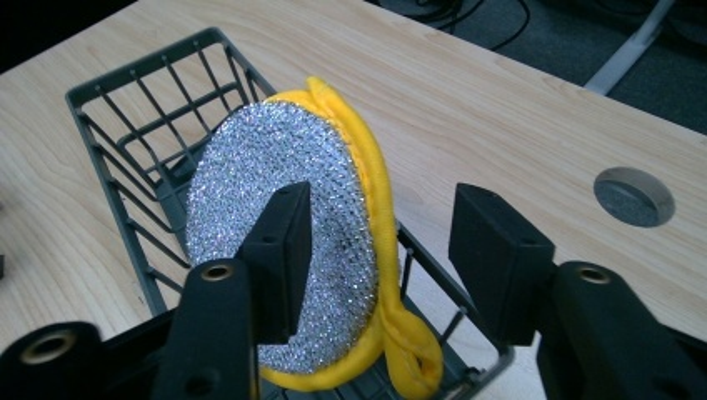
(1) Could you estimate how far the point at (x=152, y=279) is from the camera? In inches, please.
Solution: 5.4 in
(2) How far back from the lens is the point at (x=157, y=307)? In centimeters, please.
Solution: 12.9 cm
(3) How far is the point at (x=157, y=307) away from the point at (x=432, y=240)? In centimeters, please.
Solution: 16.7 cm
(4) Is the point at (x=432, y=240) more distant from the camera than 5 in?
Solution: Yes
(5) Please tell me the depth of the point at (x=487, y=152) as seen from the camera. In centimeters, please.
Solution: 27.8 cm
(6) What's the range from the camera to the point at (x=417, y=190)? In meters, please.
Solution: 0.263 m
